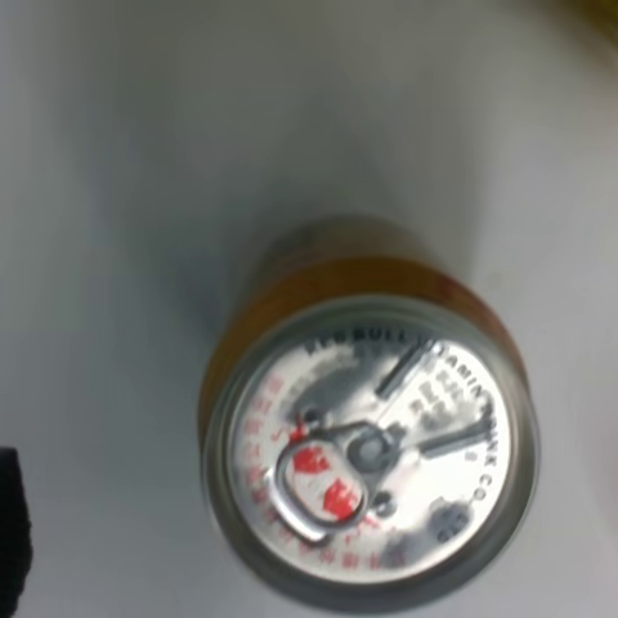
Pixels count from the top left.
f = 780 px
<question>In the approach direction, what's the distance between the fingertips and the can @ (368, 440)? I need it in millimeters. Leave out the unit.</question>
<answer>17</answer>
